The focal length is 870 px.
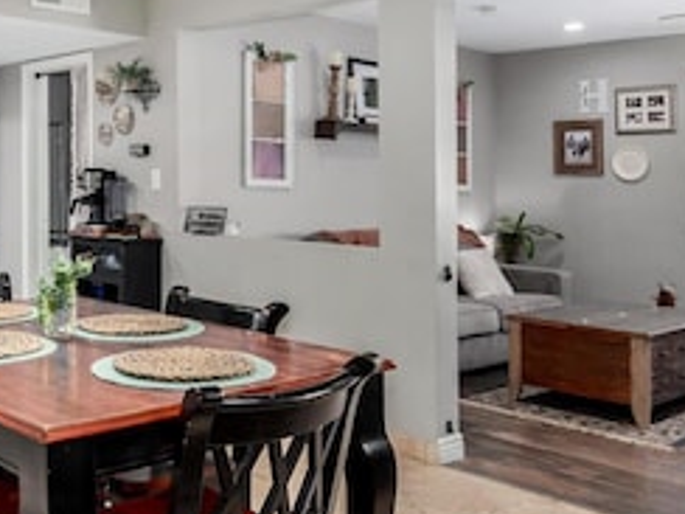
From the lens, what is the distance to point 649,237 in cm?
710

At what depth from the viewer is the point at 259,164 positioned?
5591 millimetres

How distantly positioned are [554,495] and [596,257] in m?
3.93

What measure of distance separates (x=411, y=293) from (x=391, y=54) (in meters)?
1.11

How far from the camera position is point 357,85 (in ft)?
20.9

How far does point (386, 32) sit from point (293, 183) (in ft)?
6.28

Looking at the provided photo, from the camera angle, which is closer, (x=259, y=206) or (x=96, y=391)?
(x=96, y=391)

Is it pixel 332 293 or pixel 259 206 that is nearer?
pixel 332 293

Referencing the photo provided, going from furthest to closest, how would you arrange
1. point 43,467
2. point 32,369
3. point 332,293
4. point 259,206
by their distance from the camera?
point 259,206 > point 332,293 > point 32,369 > point 43,467

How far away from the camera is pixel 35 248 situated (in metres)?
6.31

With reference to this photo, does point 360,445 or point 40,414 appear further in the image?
point 360,445

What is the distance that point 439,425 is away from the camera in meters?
4.13

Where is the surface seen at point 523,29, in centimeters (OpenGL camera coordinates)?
(130, 170, -663)

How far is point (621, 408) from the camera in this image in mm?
5300

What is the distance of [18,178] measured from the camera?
20.6ft

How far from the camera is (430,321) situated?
161 inches

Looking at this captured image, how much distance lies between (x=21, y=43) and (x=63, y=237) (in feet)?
5.07

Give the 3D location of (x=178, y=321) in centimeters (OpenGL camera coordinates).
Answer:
(-50, -19, -258)

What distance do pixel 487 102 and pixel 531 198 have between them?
91 cm

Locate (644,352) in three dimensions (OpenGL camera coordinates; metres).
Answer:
(1.49, -0.46, -4.86)

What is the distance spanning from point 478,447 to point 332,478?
2651mm

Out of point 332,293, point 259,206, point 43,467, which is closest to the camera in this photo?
point 43,467

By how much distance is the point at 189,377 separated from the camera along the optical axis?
6.11 ft
